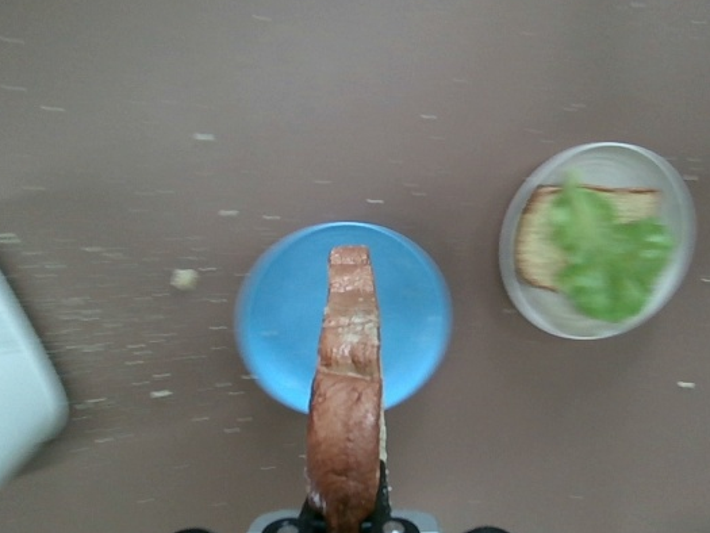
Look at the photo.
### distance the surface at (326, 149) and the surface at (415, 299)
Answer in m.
~0.16 m.

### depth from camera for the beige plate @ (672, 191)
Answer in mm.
~497 mm.

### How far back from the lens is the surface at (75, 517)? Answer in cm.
~55 cm.

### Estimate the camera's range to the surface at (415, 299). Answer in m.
~0.51 m.

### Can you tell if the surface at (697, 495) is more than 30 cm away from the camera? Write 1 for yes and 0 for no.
1

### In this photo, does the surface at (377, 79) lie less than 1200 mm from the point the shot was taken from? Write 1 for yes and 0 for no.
1

